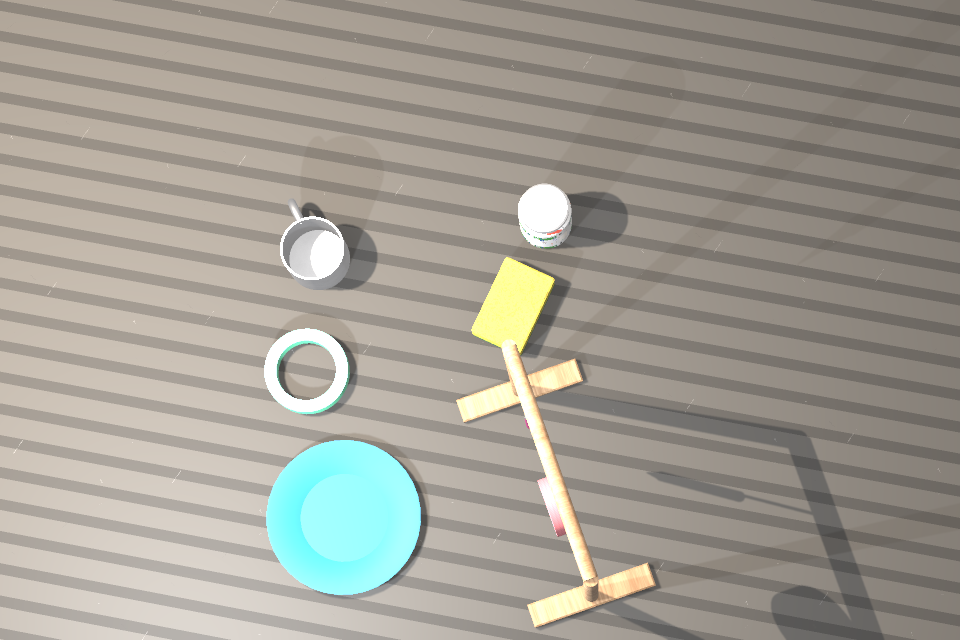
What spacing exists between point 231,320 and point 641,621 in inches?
25.48

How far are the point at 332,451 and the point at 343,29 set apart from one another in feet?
1.810

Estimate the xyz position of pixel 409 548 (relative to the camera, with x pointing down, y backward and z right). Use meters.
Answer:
(0.287, -3.358, -0.089)

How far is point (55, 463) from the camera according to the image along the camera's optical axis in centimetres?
340.9

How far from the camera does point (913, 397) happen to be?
337.4 centimetres

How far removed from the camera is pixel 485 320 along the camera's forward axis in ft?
11.073

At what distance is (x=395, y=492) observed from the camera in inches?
132.83

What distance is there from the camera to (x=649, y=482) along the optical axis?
3.372m

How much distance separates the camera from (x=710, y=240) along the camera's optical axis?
11.201 feet

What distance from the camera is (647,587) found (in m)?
3.342

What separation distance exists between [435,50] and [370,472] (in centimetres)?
55.4

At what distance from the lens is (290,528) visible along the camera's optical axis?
11.069ft

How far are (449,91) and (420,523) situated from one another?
56.0cm

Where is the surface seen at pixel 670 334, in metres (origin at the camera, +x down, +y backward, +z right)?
(0.018, -3.399, 0.242)
